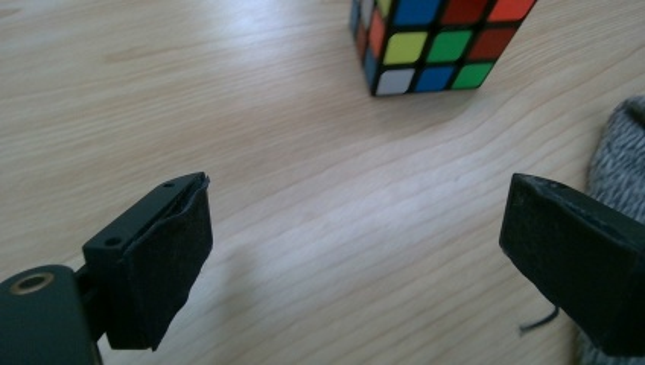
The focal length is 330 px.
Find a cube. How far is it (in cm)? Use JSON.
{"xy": [437, 41], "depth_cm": 13.4}
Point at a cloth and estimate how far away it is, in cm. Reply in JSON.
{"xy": [619, 143], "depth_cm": 14.5}
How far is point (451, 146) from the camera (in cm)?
14.6
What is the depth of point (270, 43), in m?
0.170
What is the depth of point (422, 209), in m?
0.132
